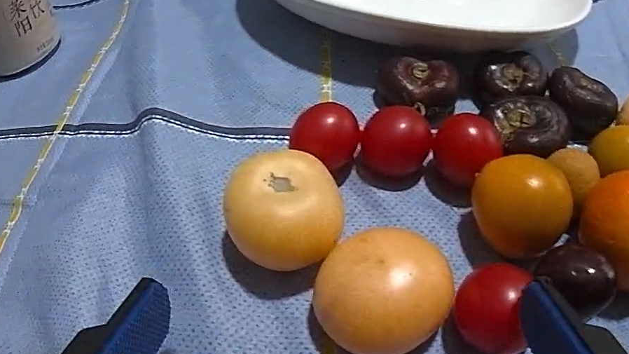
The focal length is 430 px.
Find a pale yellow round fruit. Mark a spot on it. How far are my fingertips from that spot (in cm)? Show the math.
Where the fingertips would meet: pixel (342, 276), depth ≈ 13.1 cm
Pale yellow round fruit: pixel (285, 212), depth ≈ 13.6 cm
Ahead = object depth − fingertip depth = 13.6 − 13.1 = 0.5 cm
Right of the fingertips ≈ -1.8 cm
Down from the fingertips ≈ -1.9 cm
Total distance = √(ahead² + right² + down²) = √(0.5² + (-1.8)² + (-1.9)²) = 2.7 cm
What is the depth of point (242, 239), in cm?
13.7
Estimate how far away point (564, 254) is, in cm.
12.7
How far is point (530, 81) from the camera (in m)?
0.20
